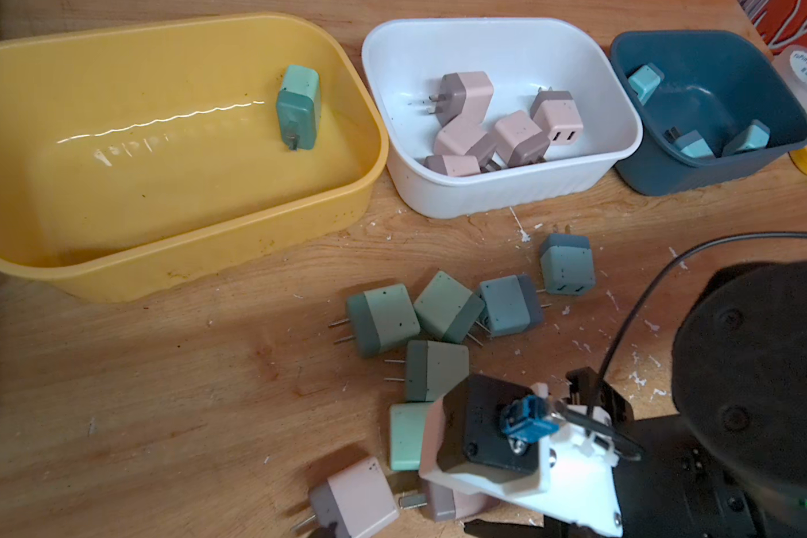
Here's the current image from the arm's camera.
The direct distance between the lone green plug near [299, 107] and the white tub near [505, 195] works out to 7 inches.
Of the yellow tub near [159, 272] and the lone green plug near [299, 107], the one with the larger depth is the lone green plug.
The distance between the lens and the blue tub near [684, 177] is 15 inches.
